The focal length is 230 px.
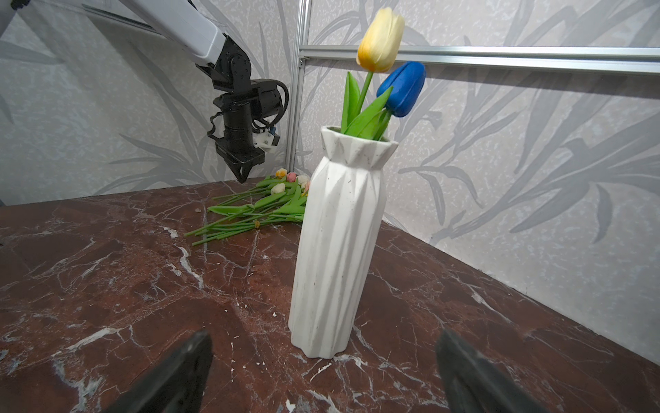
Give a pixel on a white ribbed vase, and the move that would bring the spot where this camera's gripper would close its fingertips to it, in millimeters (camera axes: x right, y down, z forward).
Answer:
(339, 243), offset (18, -20, 121)

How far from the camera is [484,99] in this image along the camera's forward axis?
490 mm

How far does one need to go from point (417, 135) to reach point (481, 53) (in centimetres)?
19.2

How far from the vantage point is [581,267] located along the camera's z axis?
1.410 feet

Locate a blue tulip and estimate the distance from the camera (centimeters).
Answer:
(403,89), 19.3 centimeters

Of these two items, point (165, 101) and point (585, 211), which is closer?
point (585, 211)

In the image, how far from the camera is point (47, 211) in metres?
0.439

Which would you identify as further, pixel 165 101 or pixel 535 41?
pixel 165 101

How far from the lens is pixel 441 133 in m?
0.559

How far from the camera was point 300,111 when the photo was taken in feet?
2.876

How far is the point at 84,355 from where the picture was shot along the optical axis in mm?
241

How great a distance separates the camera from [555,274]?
17.92 inches

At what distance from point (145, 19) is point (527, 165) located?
685 millimetres

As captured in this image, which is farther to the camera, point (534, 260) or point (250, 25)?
point (250, 25)

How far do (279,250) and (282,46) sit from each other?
66.2 centimetres

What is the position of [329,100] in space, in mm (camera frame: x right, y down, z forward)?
(26, -335, 773)

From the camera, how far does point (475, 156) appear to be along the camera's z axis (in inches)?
20.44

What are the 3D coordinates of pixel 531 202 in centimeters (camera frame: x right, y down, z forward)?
(42.1, -1.1, 46.4)

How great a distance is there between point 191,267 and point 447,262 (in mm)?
507
